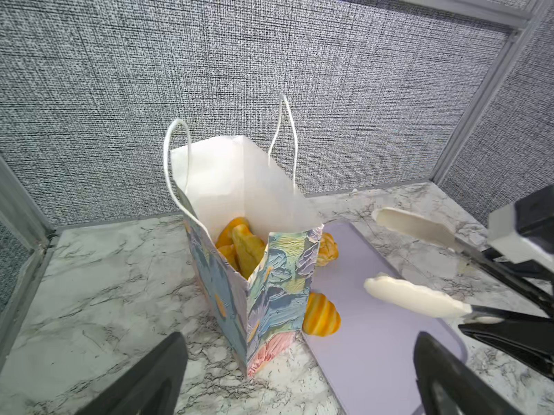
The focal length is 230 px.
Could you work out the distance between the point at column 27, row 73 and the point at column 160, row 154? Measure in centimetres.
21.3 centimetres
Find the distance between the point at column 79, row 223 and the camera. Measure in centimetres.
58.1 centimetres
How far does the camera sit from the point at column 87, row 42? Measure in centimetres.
41.0 centimetres
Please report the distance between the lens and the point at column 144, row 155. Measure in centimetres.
54.6 centimetres
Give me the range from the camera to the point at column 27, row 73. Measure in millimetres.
416 millimetres
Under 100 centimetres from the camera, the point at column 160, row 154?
yes
